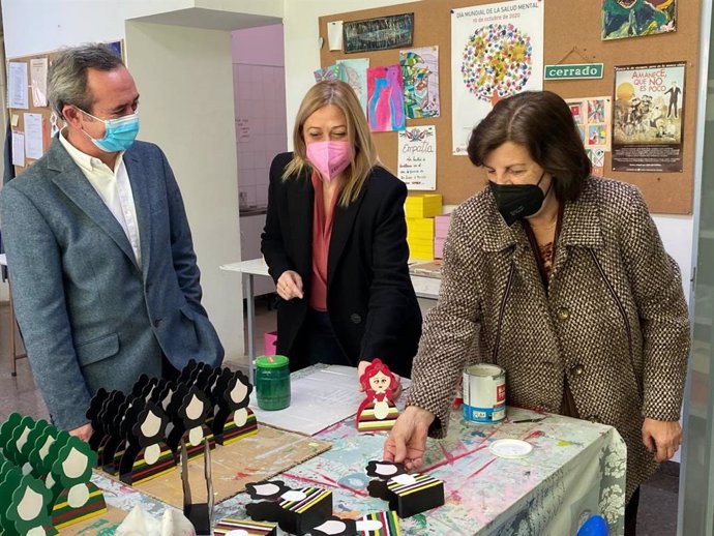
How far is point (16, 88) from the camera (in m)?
4.910
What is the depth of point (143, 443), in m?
1.290
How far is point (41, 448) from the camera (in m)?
1.197
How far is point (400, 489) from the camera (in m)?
1.180
